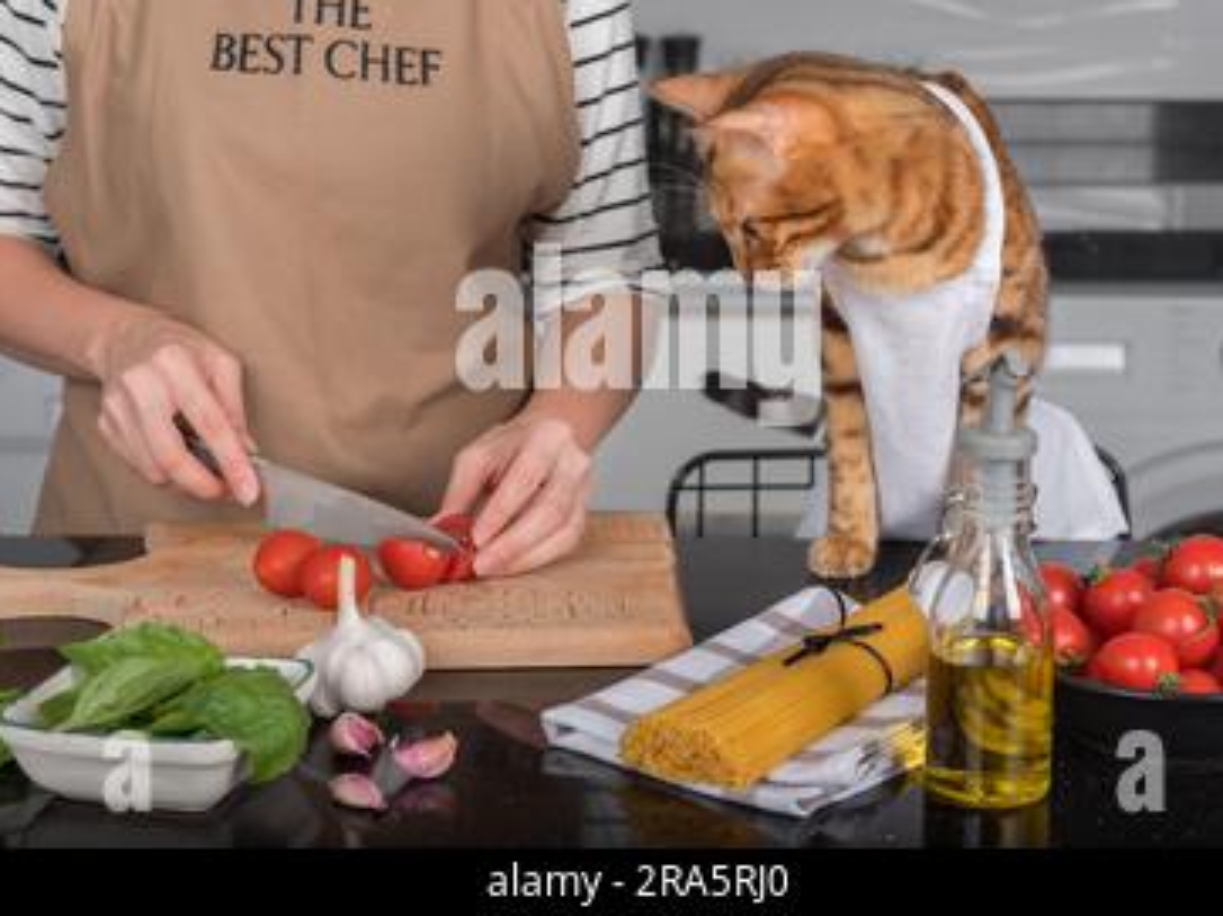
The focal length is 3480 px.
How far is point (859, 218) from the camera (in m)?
1.90
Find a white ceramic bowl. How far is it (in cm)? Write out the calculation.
Position in the image: (133, 755)
Edge pixels: (18, 762), (305, 701)
Size in the image = sqrt((305 - 18)^2 + (762 - 701)^2) = 293 px
True size: about 14.3 cm
Depth = focal length * true size / size in the image = 3480 * 14.3 / 293 = 169.8 cm
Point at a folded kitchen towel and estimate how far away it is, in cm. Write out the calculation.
Position in the image: (728, 657)
Edge pixels: (548, 711), (920, 731)
Size in the image = sqrt((920 - 548)^2 + (731 - 711)^2) = 373 px
True size: about 19.2 cm
Depth = focal length * true size / size in the image = 3480 * 19.2 / 373 = 179.1 cm
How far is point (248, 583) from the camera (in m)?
2.03
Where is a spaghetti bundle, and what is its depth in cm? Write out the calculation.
Position in the image: (782, 701)
Edge pixels: (640, 768), (924, 627)
Size in the image = sqrt((924 - 640)^2 + (768 - 627)^2) = 317 px
True size: about 16.1 cm
Depth = focal length * true size / size in the image = 3480 * 16.1 / 317 = 176.7 cm
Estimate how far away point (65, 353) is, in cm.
220.2
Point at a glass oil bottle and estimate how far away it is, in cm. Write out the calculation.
Position in the image: (988, 623)
Edge pixels: (984, 806), (1005, 356)
Size in the image = sqrt((1005 - 984)^2 + (806 - 356)^2) = 450 px
True size: about 21.9 cm
Depth = focal length * true size / size in the image = 3480 * 21.9 / 450 = 169.4 cm
